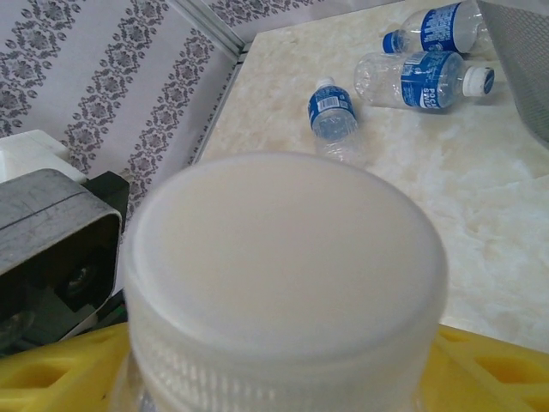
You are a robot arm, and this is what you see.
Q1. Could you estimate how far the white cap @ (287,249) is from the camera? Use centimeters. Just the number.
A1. 7.0

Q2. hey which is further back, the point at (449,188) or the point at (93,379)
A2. point at (449,188)

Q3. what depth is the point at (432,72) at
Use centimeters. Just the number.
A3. 37.4

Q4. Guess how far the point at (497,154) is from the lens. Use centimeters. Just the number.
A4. 36.1

